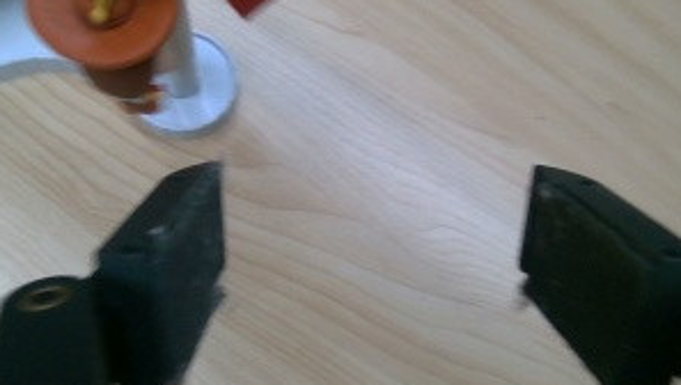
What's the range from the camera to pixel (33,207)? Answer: 25.1cm, roughly.
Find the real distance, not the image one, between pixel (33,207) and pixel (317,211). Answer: 14.7cm
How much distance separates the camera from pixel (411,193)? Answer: Somewhere near 29.0cm.
